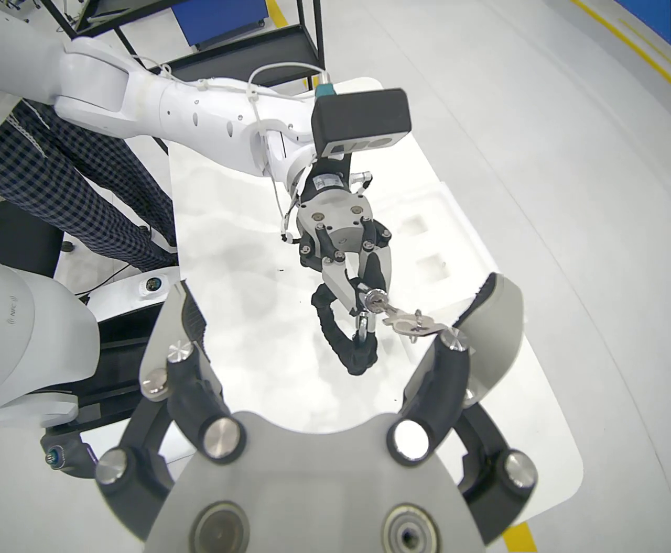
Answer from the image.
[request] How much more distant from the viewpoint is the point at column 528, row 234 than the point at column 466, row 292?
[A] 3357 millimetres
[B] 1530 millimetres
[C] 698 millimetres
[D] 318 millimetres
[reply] C
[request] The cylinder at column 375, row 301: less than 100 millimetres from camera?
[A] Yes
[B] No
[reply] B
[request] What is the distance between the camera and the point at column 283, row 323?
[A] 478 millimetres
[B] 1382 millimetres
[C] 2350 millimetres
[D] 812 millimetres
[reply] A
